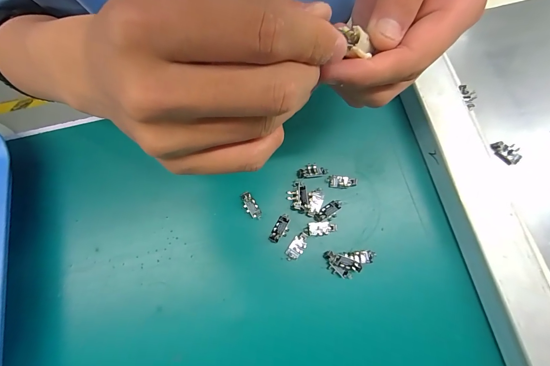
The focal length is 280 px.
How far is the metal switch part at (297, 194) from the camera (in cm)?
25.0
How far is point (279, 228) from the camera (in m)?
0.242
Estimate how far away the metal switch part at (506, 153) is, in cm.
25.4
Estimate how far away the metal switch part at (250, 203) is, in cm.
25.1
